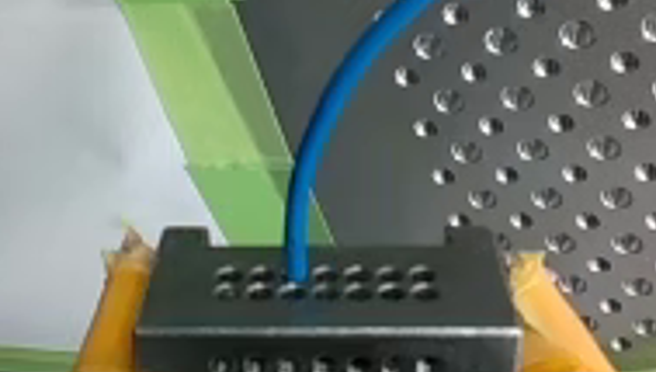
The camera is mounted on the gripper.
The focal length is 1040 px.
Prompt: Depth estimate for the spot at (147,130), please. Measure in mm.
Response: Approx. 350 mm

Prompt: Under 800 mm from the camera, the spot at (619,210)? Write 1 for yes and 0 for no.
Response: 1

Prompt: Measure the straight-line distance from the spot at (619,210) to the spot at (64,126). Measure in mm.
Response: Approx. 190 mm

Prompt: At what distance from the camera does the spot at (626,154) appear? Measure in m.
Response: Approx. 0.293 m

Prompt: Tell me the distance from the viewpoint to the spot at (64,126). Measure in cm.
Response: Approx. 36.7 cm

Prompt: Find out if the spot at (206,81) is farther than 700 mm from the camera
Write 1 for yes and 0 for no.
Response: 0

